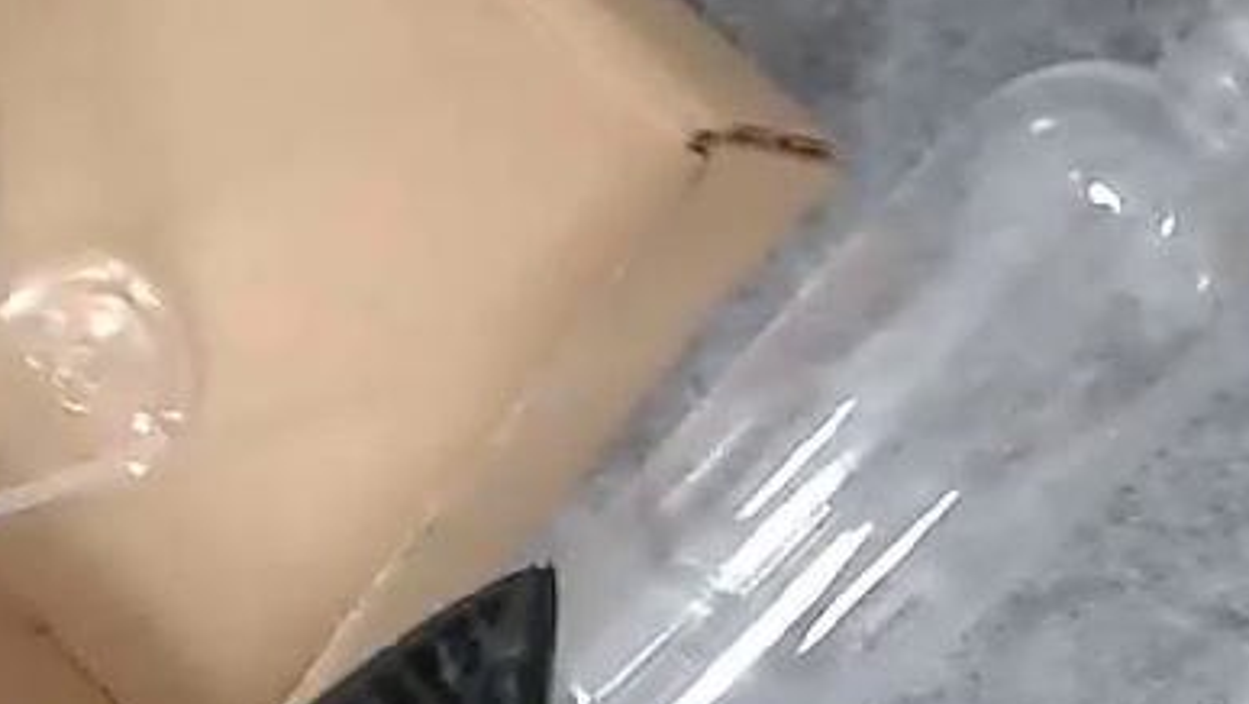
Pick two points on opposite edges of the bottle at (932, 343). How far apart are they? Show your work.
Physical size ≈ 4.8 cm
Edge pixels: (841, 252), (1096, 508)
Size in the image = √((1096 - 841)² + (508 - 252)²) = 361 px
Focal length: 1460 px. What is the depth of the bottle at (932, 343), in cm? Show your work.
Depth = focal length × physical size / size in the image = 1460 × 4.8 / 361 = 19.4 cm
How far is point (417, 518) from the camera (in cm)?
23.2
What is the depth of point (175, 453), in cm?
24.7
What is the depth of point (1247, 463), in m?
0.18
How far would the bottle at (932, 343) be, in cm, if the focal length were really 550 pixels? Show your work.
Depth = focal length × physical size / size in the image = 550 × 4.8 / 361 = 7.3 cm
